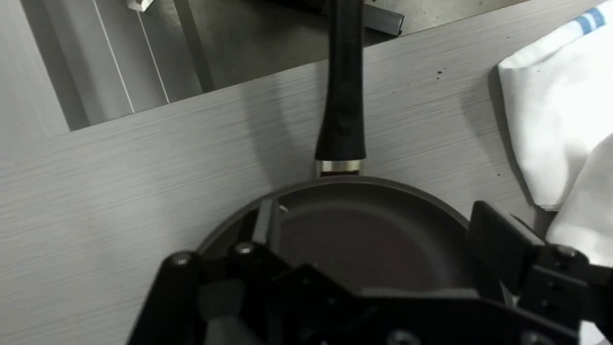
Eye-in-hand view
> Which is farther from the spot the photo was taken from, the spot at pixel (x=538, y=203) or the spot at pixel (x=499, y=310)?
the spot at pixel (x=538, y=203)
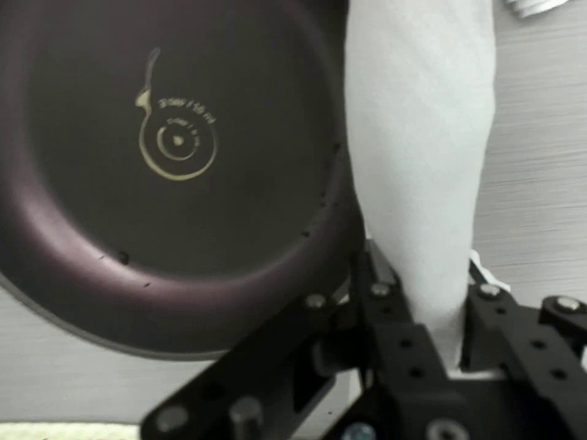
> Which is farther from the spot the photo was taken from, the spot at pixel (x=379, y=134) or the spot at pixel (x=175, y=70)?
the spot at pixel (x=175, y=70)
